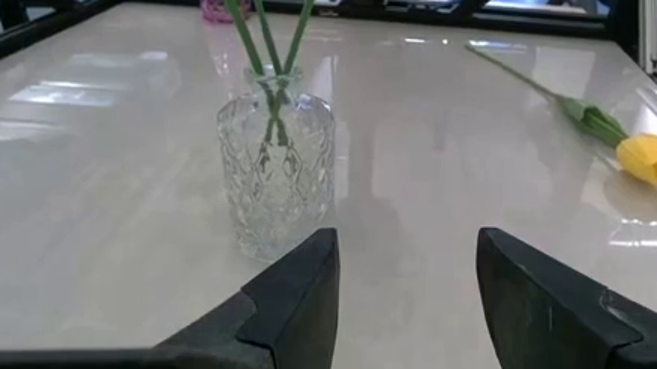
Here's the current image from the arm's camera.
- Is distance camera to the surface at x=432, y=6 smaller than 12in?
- No
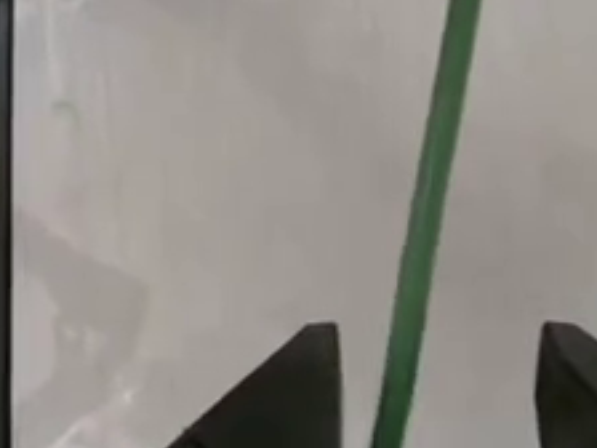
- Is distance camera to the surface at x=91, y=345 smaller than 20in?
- Yes
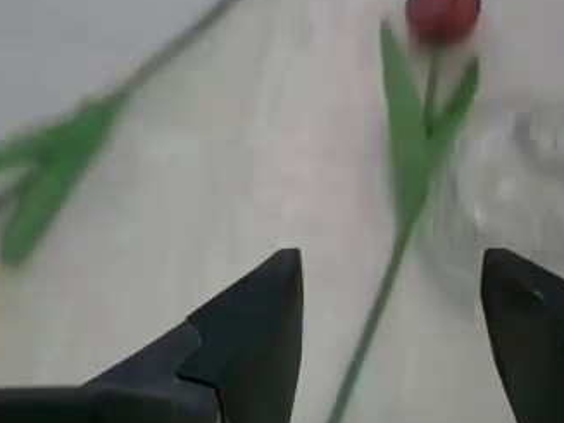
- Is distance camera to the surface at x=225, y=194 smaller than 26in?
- Yes
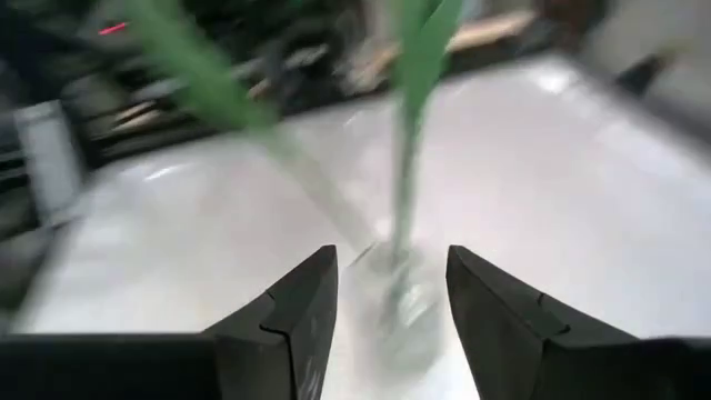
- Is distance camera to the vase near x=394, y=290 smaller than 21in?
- Yes
